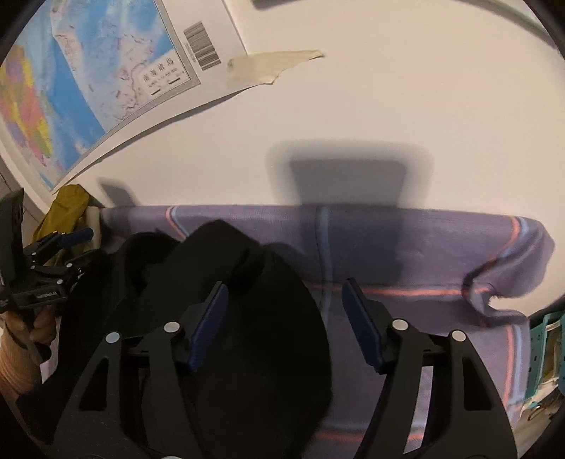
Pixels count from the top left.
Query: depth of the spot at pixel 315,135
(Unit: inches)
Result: 5.2 in
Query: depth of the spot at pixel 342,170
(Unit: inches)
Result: 5.9 in
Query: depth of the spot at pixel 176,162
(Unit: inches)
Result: 7.2 in
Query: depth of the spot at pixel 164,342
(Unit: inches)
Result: 2.4 in
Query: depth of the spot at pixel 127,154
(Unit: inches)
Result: 7.3 in
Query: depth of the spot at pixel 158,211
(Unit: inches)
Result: 10.0 in
